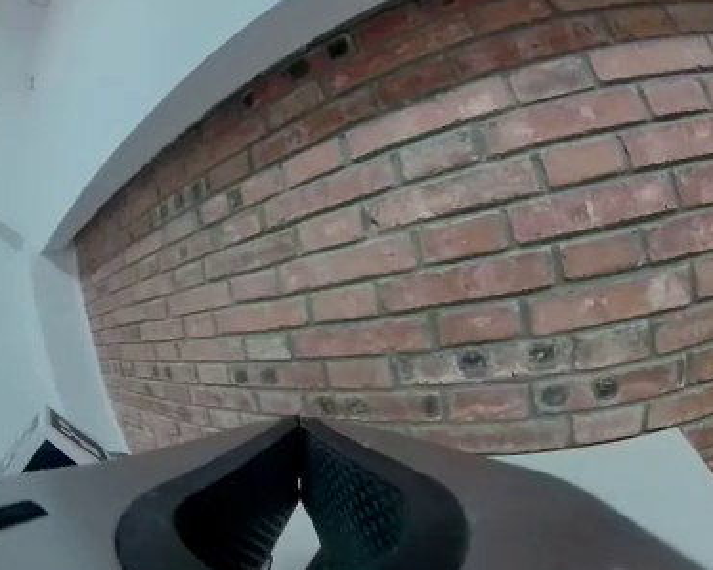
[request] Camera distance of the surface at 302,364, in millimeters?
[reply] approx. 499 millimeters
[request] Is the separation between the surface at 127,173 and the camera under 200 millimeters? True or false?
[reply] false
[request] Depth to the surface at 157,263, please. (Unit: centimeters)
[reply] approx. 62 centimeters
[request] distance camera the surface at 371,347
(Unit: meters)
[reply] approx. 0.45 meters
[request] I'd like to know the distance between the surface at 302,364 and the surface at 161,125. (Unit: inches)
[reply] approx. 21 inches
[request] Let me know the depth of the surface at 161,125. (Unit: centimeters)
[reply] approx. 42 centimeters
